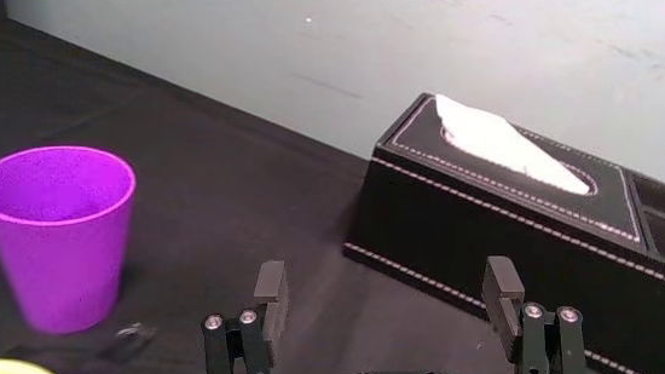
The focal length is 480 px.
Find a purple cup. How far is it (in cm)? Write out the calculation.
Location: (53, 205)
Opposite edges: (38, 148), (107, 314)
Apparent size = √((107 − 38)² + (314 − 148)²) = 180 px
Real size ≈ 9.3 cm
Depth = focal length × real size / apparent size = 480 × 9.3 / 180 = 24.8 cm
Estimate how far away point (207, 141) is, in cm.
43.6
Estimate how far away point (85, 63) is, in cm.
50.7
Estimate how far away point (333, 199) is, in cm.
40.6
